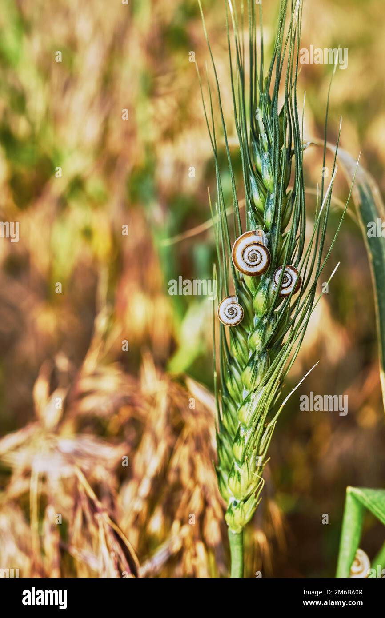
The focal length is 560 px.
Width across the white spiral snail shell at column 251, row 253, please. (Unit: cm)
0.9 centimetres
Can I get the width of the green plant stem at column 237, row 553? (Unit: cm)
0.3 centimetres
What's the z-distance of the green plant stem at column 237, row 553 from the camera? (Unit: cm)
14.8 centimetres
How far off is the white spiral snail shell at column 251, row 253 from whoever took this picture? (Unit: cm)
13.2 centimetres
